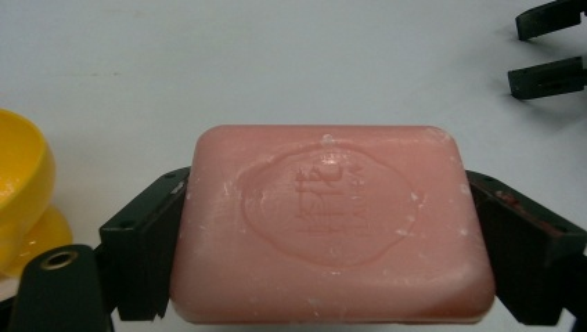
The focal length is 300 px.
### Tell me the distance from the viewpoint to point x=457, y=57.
24.7 centimetres.

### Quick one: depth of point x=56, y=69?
20.4 centimetres.

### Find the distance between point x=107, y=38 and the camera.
22.4 centimetres.

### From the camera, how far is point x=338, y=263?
6.9 centimetres.

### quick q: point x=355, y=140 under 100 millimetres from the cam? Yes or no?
Yes.

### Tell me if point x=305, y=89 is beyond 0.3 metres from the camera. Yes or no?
No.

